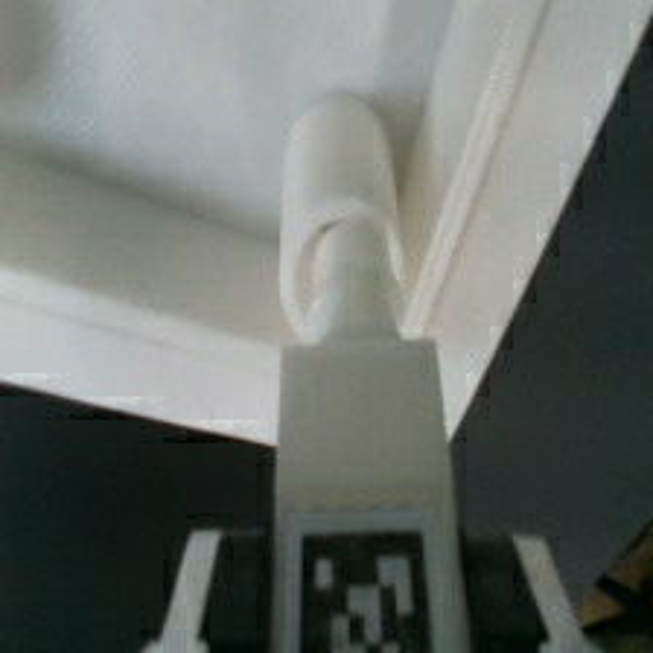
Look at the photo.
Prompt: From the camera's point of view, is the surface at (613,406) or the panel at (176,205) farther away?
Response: the surface at (613,406)

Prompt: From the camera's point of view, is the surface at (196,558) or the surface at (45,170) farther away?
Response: the surface at (45,170)

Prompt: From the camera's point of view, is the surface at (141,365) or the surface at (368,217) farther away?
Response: the surface at (141,365)

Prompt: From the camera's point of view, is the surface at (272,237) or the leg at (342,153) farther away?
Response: the surface at (272,237)

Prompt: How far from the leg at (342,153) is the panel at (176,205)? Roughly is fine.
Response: roughly 5 cm

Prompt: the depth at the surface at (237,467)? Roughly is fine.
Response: roughly 20 cm

